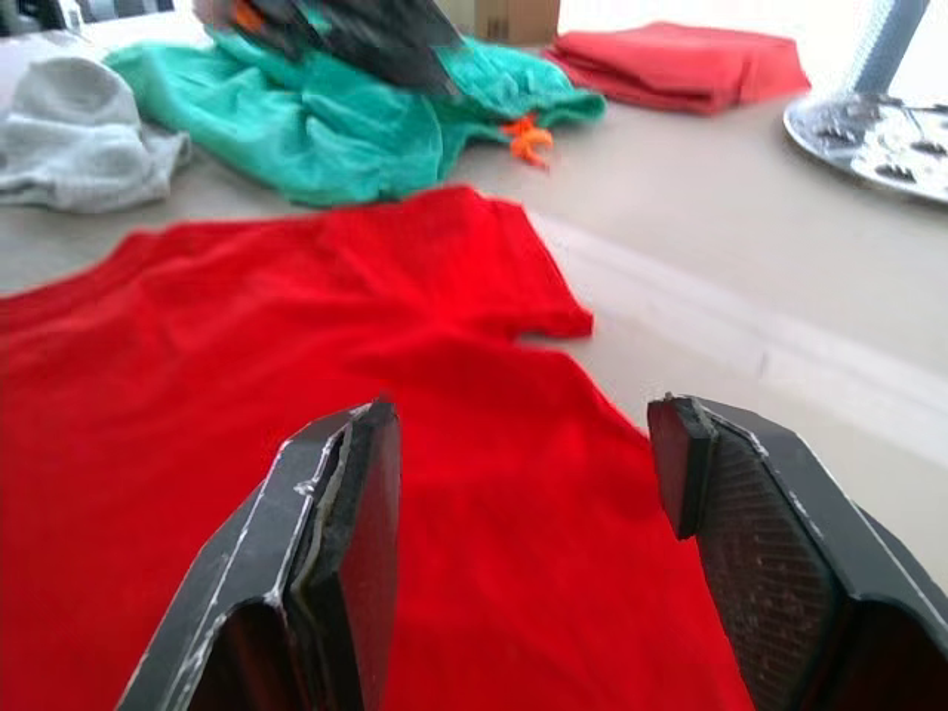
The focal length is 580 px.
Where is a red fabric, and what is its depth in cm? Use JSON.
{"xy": [662, 65], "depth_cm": 48.7}
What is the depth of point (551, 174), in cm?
38.2
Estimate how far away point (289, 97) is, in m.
0.417
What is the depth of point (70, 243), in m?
0.307
